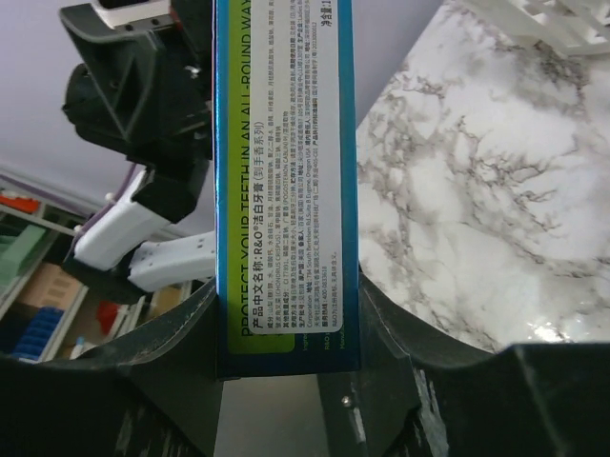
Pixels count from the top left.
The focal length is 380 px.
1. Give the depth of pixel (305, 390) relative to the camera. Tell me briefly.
Measured from the camera, pixel (305, 390) is 19.8 in away.
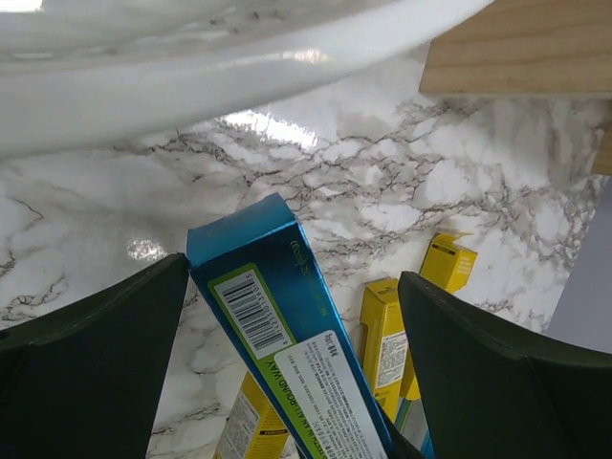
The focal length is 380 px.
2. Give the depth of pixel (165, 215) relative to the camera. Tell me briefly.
Measured from the camera, pixel (165, 215) is 8.9 in away.
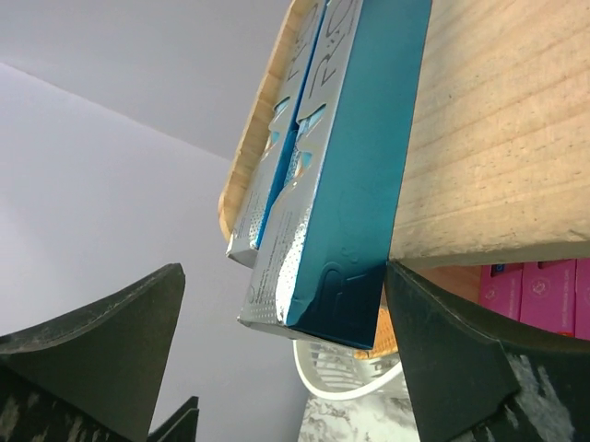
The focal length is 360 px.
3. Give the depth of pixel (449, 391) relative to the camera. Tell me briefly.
Measured from the camera, pixel (449, 391) is 3.5 in away.
